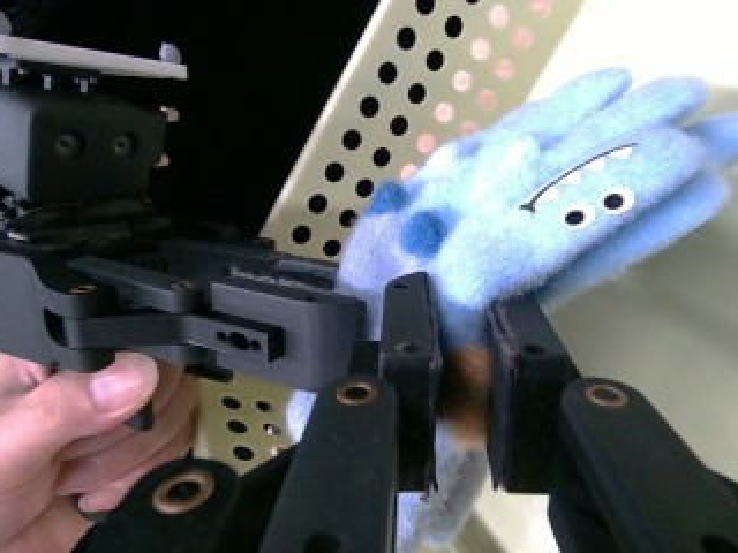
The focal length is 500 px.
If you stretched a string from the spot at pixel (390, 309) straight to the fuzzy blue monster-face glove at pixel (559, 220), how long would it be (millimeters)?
33 millimeters

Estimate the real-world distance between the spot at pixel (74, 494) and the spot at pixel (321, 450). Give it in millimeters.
168 millimeters

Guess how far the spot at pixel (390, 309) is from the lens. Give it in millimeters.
85 millimeters

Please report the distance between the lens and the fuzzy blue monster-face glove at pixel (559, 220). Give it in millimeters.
85 millimeters

